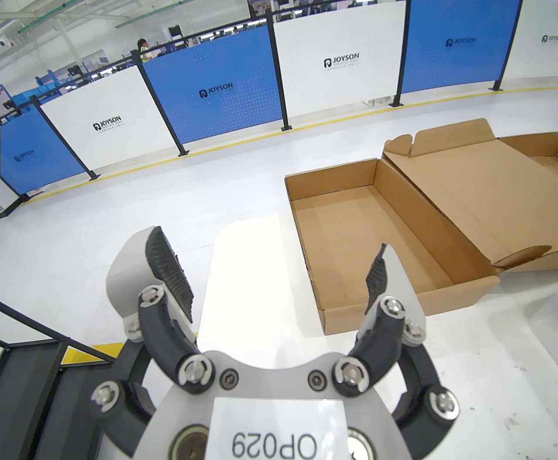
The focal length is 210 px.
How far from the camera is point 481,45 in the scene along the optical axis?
2163 mm

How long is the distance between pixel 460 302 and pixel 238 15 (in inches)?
148.31

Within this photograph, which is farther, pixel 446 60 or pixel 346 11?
pixel 446 60

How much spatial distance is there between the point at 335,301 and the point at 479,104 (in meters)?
3.444

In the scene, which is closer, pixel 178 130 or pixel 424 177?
pixel 424 177

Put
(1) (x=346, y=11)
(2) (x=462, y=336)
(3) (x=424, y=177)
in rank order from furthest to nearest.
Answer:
(1) (x=346, y=11), (3) (x=424, y=177), (2) (x=462, y=336)

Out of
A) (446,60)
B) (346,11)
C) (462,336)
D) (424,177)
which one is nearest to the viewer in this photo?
(462,336)

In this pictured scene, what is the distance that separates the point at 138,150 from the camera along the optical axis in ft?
8.864

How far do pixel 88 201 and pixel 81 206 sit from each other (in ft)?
0.296

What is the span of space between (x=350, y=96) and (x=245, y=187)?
1.917 m

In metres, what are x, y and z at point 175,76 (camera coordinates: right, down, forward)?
(-1.097, -1.815, 2.309)

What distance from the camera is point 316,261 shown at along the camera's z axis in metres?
0.365

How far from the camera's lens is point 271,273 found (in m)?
0.372

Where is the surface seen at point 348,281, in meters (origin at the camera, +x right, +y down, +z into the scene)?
(0.123, 0.075, 0.329)

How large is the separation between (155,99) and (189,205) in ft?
5.202

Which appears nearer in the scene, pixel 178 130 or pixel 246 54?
pixel 246 54

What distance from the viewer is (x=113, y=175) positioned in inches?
105.42

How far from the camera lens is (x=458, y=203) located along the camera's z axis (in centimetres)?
33.1

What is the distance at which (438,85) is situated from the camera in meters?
2.511

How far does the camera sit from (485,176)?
0.361 m

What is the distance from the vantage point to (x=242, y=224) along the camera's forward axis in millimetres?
479

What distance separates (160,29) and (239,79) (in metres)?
1.601

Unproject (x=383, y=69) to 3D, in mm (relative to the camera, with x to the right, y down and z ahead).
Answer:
(1341, -1951, 2350)
